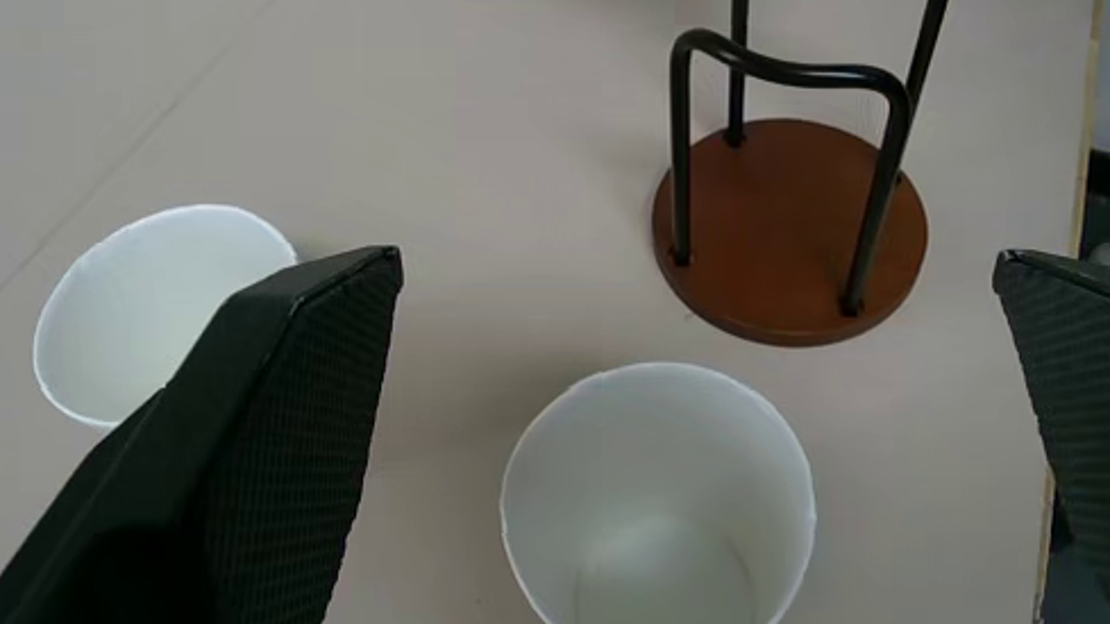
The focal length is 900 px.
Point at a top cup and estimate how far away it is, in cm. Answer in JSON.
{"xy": [135, 302], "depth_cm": 27.2}
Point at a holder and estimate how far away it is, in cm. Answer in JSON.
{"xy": [800, 207], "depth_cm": 34.4}
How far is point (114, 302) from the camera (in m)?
0.267
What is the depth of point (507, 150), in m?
0.385
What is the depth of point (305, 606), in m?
0.075
